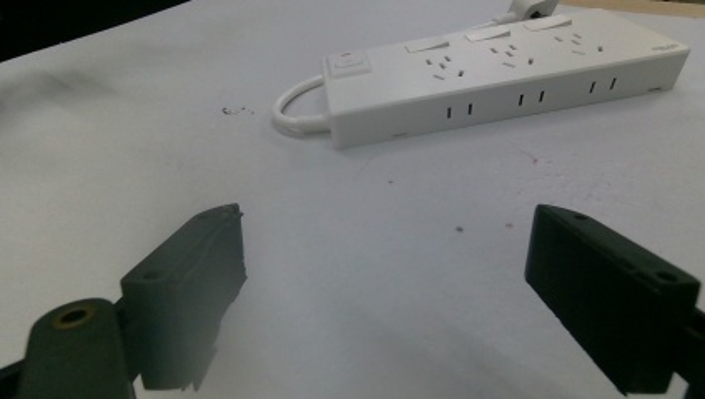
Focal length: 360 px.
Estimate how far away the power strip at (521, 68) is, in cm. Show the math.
Actual size ≈ 20.9 cm
Opposite edges: (328, 103), (677, 41)
Apparent size = √((677 - 328)² + (103 - 41)²) = 354 px
Depth = focal length · actual size / apparent size = 360 · 20.9 / 354 = 21.3 cm
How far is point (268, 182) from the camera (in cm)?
20.7
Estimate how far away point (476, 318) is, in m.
0.133
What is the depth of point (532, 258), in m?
0.098
